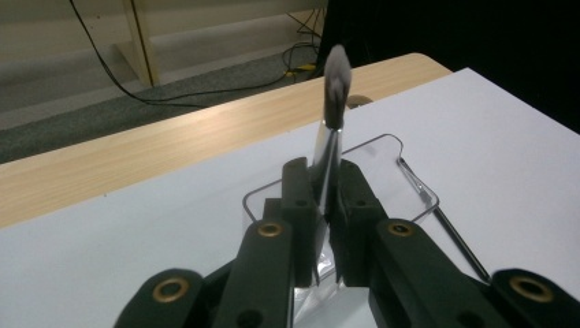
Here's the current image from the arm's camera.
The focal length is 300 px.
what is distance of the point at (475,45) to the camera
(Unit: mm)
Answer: 995 millimeters
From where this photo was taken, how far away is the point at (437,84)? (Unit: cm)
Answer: 48.5 centimeters
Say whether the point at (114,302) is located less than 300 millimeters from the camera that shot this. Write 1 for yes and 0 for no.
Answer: 1
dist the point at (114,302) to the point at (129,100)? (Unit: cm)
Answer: 135.9 centimeters
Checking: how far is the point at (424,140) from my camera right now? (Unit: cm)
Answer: 38.5 centimeters
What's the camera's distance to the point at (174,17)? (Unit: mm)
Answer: 1253 millimeters
